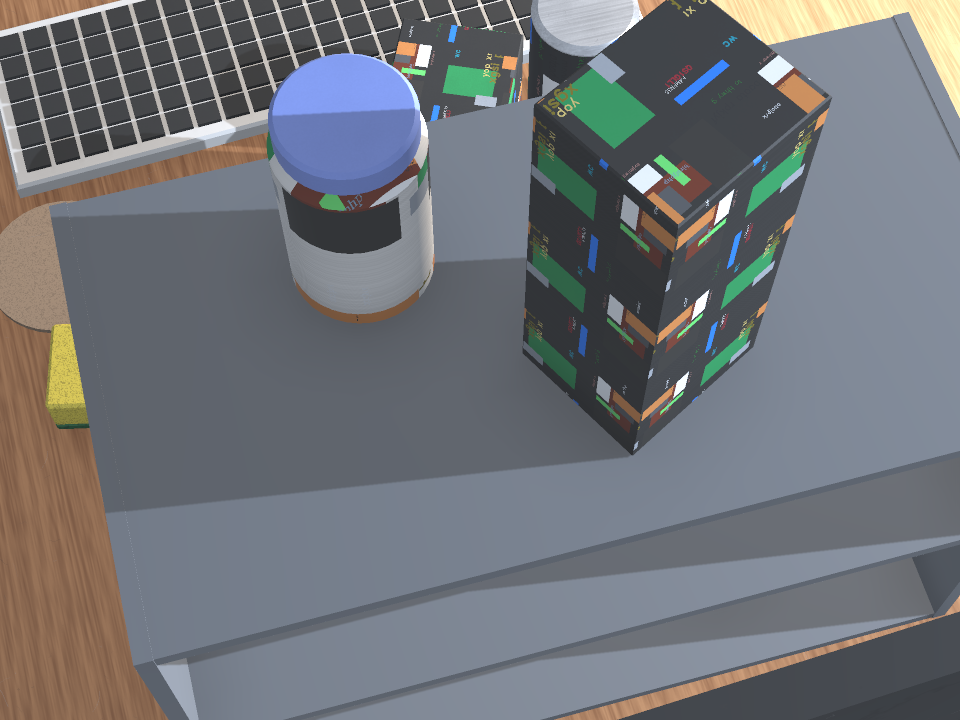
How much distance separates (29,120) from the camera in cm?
110.8

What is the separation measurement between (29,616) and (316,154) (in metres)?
0.45

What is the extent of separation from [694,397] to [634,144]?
7.45 inches

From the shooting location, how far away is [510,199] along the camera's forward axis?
775mm

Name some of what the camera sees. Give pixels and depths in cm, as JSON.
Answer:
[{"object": "box", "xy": [662, 212], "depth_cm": 55.2}]

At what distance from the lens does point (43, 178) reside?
1091 mm

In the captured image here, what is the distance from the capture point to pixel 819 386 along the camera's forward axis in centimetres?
73.3

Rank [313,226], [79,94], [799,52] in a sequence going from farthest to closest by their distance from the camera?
[79,94], [799,52], [313,226]

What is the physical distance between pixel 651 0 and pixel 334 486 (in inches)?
22.86

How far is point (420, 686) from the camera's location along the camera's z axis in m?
0.82

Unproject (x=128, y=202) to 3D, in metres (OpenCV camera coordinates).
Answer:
(-0.162, -0.073, 0.775)

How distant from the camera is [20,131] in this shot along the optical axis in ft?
3.62

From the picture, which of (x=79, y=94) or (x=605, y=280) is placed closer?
(x=605, y=280)

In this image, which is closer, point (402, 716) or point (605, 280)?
point (605, 280)

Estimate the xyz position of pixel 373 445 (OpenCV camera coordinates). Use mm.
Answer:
(-46, 37, 720)

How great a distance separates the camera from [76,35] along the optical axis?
1.14 m

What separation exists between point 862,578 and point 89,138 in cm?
56.3

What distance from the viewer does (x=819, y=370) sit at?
73.6 cm
